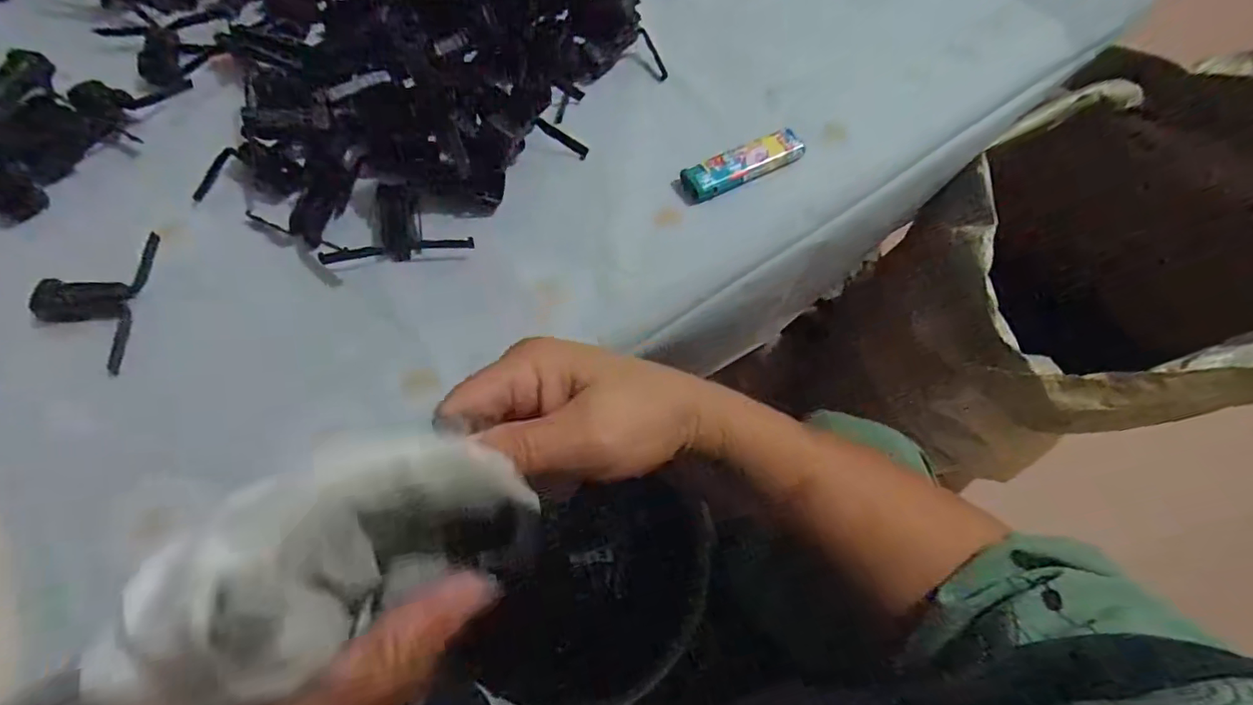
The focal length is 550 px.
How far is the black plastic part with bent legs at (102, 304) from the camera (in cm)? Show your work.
Edges: (154, 232), (109, 374)
True size ~ 8.1 cm
Apparent size = sqrt((154 - 109)**2 + (374 - 232)**2) = 149 px
Depth = focal length * true size / apparent size = 550 * 8.1 / 149 = 29.9 cm
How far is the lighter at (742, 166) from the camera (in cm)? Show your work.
Edges: (683, 192), (800, 139)
True size ~ 8.0 cm
Apparent size = sqrt((800 - 683)**2 + (192 - 139)**2) = 128 px
Depth = focal length * true size / apparent size = 550 * 8.0 / 128 = 34.4 cm
